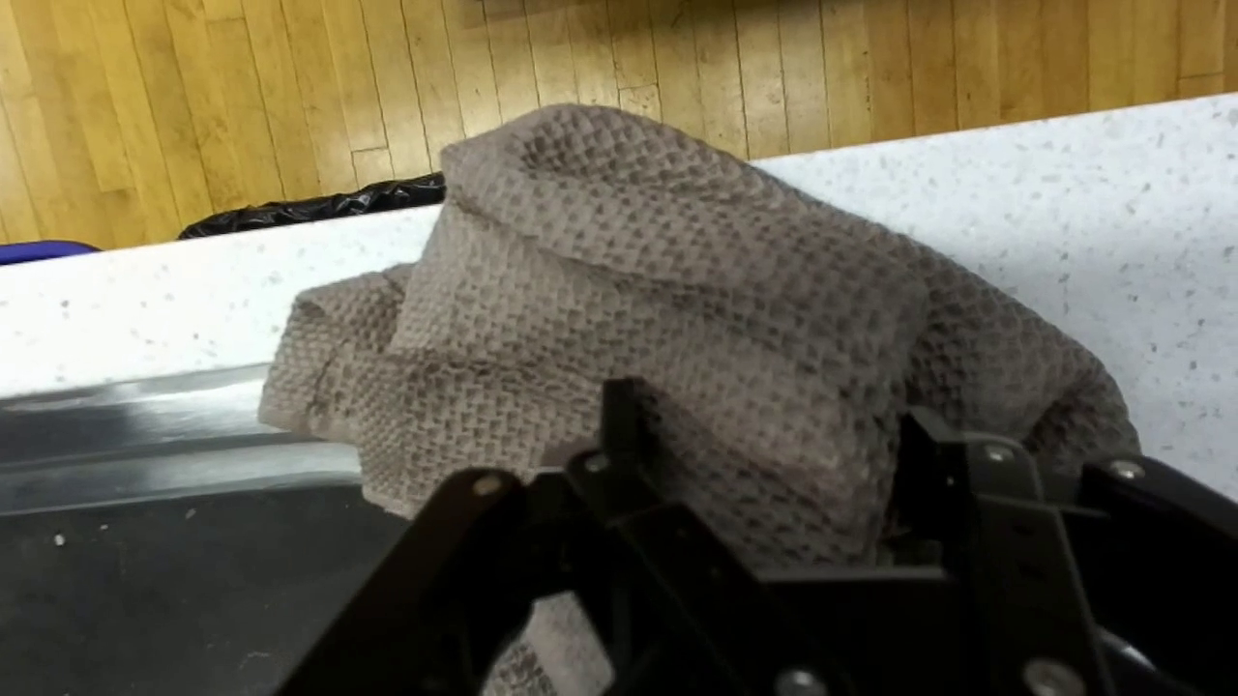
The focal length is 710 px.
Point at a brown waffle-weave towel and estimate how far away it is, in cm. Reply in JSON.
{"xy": [580, 309], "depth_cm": 15.7}
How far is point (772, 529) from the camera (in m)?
0.136
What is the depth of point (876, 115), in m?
0.971
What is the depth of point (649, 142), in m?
0.164
